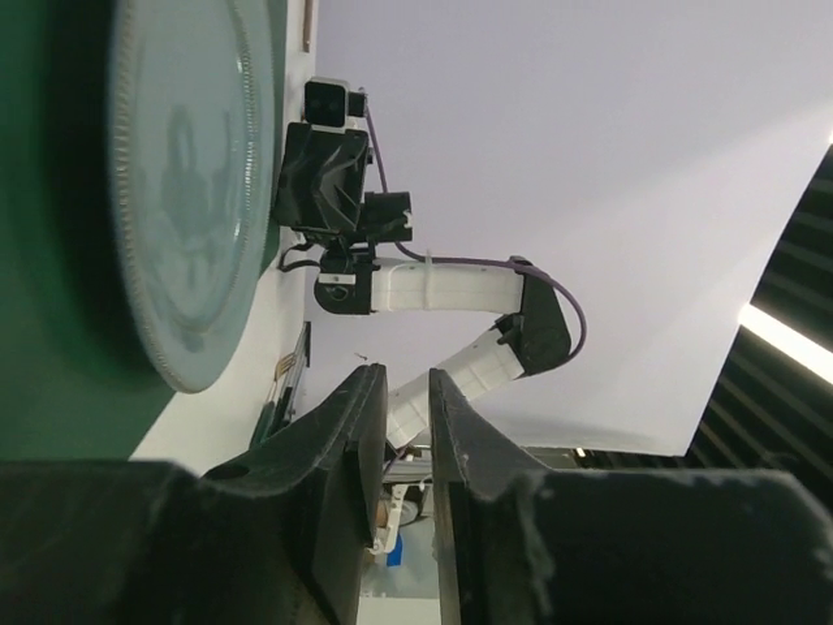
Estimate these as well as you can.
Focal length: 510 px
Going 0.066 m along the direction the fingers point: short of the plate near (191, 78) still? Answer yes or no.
yes
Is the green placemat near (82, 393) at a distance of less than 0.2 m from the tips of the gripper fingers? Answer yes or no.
yes
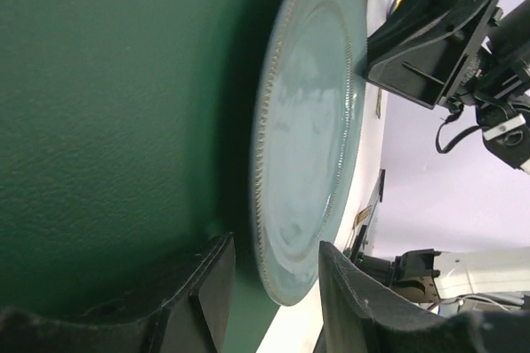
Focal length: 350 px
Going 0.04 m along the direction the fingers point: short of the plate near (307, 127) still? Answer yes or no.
yes
